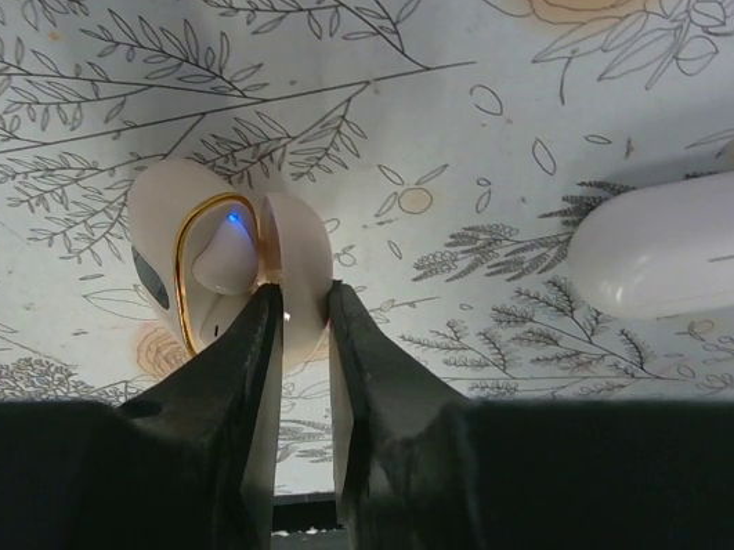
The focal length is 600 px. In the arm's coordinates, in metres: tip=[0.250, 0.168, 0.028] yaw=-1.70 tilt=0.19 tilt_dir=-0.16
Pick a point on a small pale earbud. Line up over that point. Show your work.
Small pale earbud: at (227, 260)
Spot straight below the gripper: (305, 229)
Gap right in the picture ~ -0.017 m
Gap up in the picture ~ 0.017 m (measured parallel to the ground, though from here the point appears below the landing spot)
Picture right, in the arm's axes = (cos(yaw), sin(yaw)) = (cos(-1.70), sin(-1.70)) = (-0.129, -0.992)
Picture up, in the arm's axes = (-sin(yaw), cos(yaw)) = (0.992, -0.129)
Move = gap right * picture right + gap up * picture up = -0.017 * (-0.129, -0.992) + 0.017 * (0.992, -0.129) = (0.019, 0.015) m
Target = tip + move = (0.250, 0.168) + (0.019, 0.015) = (0.269, 0.183) m
Length of the move = sqrt(0.019**2 + 0.015**2) = 0.024 m
Lined up already (within 0.02 m)? 0.024 >= 0.02, so no
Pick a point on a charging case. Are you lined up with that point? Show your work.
Charging case: at (719, 239)
Spot straight below the gripper: (305, 229)
Gap right in the picture ~ 0.102 m
Gap up in the picture ~ 0.012 m
Picture right, in the arm's axes = (cos(yaw), sin(yaw)) = (cos(-1.70), sin(-1.70)) = (-0.129, -0.992)
Picture up, in the arm's axes = (-sin(yaw), cos(yaw)) = (0.992, -0.129)
Move = gap right * picture right + gap up * picture up = 0.102 * (-0.129, -0.992) + 0.012 * (0.992, -0.129) = (-0.001, -0.103) m
Target = tip + move = (0.250, 0.168) + (-0.001, -0.103) = (0.249, 0.065) m
Length of the move = sqrt((-0.001)**2 + (-0.103)**2) = 0.103 m
Lined up (within 0.02 m)? 0.103 >= 0.02, so no
